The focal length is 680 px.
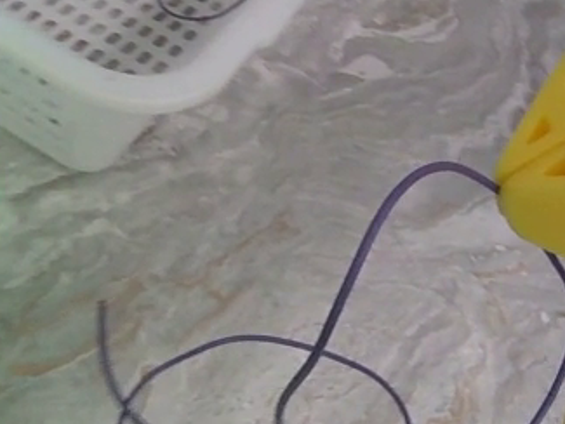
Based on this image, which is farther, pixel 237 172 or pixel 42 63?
pixel 237 172

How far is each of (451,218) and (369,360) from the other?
0.101 metres

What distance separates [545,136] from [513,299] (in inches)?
8.87

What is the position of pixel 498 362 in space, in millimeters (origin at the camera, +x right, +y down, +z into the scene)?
(101, 70, 327)

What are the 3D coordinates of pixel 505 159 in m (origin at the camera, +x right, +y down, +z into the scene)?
(0.047, -0.011, 0.147)

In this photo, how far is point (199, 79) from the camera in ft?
0.698

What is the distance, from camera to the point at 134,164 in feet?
1.033

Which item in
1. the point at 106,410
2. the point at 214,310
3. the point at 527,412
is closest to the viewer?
the point at 106,410

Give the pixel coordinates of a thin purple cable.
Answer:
(346, 285)

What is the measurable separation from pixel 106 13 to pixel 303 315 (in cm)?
18.6

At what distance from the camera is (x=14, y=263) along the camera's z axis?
0.890 ft

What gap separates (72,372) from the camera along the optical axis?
0.258 meters

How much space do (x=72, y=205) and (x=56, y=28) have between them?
3.92 inches

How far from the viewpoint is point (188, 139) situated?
1.092 ft

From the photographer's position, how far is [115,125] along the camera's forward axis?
25.4cm

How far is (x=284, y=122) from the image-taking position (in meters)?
0.361

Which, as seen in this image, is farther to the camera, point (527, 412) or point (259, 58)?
point (259, 58)

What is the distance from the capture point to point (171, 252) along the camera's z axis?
0.298 metres
